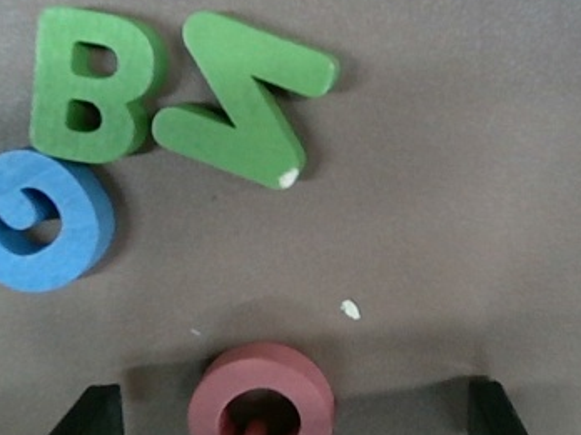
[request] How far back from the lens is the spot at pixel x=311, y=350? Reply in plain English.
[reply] Somewhere near 0.151 m.
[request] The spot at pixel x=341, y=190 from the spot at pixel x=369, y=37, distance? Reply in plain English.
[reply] ~0.033 m
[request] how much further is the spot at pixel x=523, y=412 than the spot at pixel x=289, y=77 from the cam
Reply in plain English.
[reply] Roughly 0.022 m.
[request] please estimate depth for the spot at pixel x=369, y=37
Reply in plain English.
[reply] About 0.130 m from the camera.
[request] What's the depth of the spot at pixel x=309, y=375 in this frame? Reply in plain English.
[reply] I'd say 0.146 m.
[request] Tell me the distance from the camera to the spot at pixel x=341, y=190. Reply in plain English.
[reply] Somewhere near 0.140 m.
